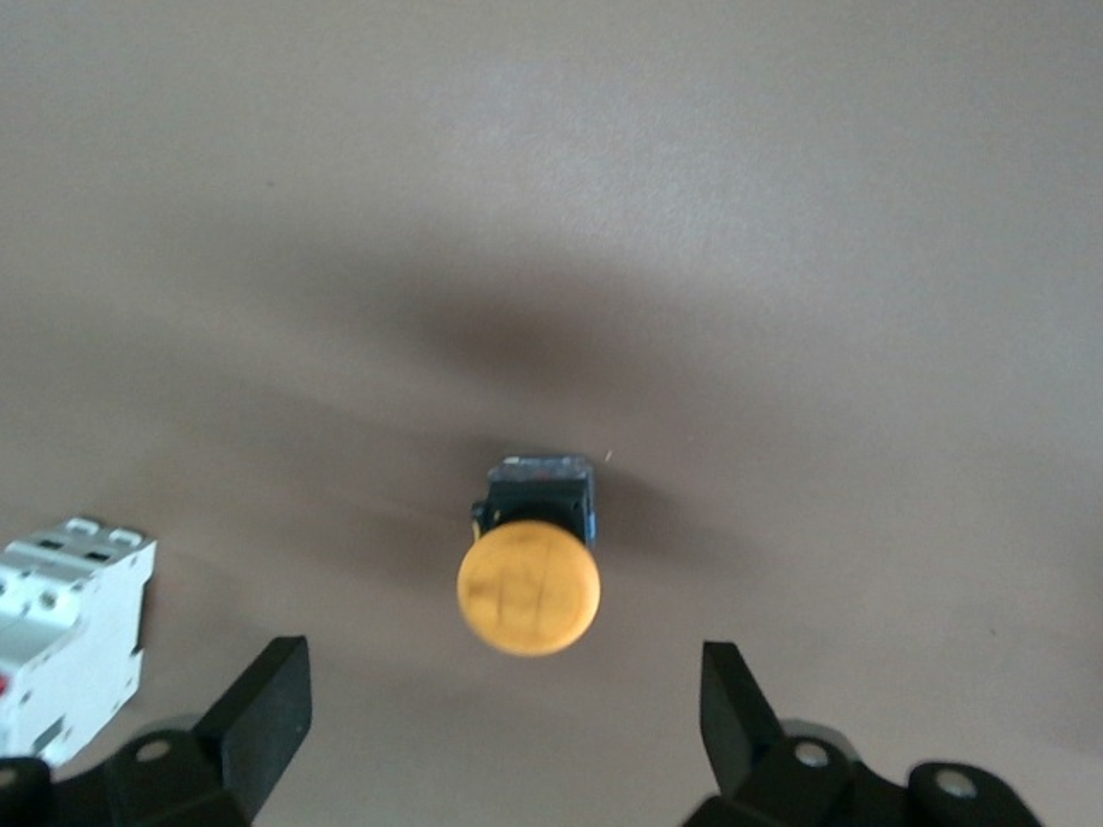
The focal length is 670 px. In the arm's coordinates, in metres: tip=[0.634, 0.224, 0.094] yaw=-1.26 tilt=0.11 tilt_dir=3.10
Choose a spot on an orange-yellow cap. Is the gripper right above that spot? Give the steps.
Orange-yellow cap: pixel (531, 590)
Spot straight below the gripper: (518, 620)
Gap right in the picture ≈ 0.004 m
Gap up in the picture ≈ 0.008 m
Picture right, in the arm's axes = (cos(yaw), sin(yaw)) = (cos(-1.26), sin(-1.26)) = (0.306, -0.952)
Picture up, in the arm's axes = (-sin(yaw), cos(yaw)) = (0.952, 0.306)
Move = gap right × picture right + gap up × picture up = 0.004 × (0.306, -0.952) + 0.008 × (0.952, 0.306) = (0.009, -0.001) m
Goal = tip + move = (0.634, 0.224) + (0.009, -0.001) = (0.643, 0.223) m
Distance to move = √(0.009² + (-0.001)²) = 0.009 m
Lined up (within 0.02 m)? 0.009 < 0.02, so yes
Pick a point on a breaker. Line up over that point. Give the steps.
Breaker: pixel (59, 633)
Spot straight below the gripper: (518, 620)
Gap right in the picture ≈ -0.158 m
Gap up in the picture ≈ -0.024 m
Picture right, in the arm's axes = (cos(yaw), sin(yaw)) = (cos(-1.26), sin(-1.26)) = (0.306, -0.952)
Picture up, in the arm's axes = (-sin(yaw), cos(yaw)) = (0.952, 0.306)
Move = gap right × picture right + gap up × picture up = -0.158 × (0.306, -0.952) + (-0.024) × (0.952, 0.306) = (-0.071, 0.143) m
Goal = tip + move = (0.634, 0.224) + (-0.071, 0.143) = (0.563, 0.367) m
Distance to move = √((-0.071)² + 0.143²) = 0.160 m
Lined up already (within 0.02 m)? 0.160 ≥ 0.02, so no
